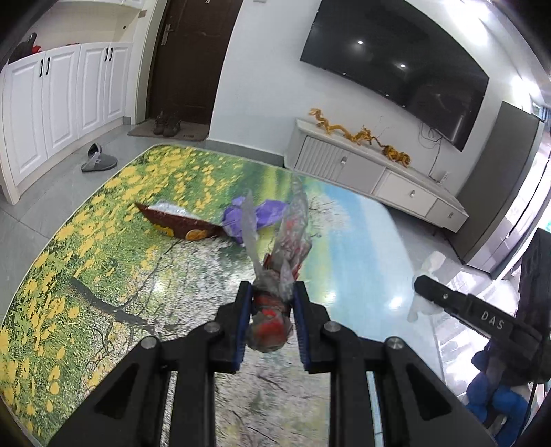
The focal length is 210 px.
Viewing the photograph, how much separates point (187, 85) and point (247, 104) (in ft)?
3.163

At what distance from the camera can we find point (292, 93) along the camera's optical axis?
1.205m

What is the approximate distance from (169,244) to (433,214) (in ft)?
6.302

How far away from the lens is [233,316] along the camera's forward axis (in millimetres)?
83

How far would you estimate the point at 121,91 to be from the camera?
1.339m

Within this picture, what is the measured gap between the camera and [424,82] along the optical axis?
935 mm

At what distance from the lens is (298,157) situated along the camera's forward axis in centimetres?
123.0

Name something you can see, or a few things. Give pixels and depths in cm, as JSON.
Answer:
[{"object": "dark door", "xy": [186, 62], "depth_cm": 145.6}, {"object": "grey slipper", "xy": [98, 162], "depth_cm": 97.3}, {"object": "purple wrapper", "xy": [268, 214], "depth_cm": 29.1}, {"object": "brown snack bag", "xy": [179, 224], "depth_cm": 23.3}, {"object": "landscape-print table", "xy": [103, 241], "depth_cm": 20.7}]

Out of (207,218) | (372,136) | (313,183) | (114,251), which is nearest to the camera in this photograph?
(114,251)

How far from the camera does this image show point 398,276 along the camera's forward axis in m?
0.307

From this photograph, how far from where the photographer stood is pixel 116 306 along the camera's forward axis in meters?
0.160

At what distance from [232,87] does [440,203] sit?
185.5 cm

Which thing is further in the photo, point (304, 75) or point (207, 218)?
point (304, 75)

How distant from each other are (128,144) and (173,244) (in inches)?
66.70

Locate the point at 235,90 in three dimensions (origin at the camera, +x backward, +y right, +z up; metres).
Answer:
(-1.214, -0.261, 0.983)

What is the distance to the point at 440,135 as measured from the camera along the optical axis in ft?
3.918

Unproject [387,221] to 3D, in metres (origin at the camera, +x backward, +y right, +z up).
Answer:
(-0.431, 0.261, 0.024)

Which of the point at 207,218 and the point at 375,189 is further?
the point at 375,189
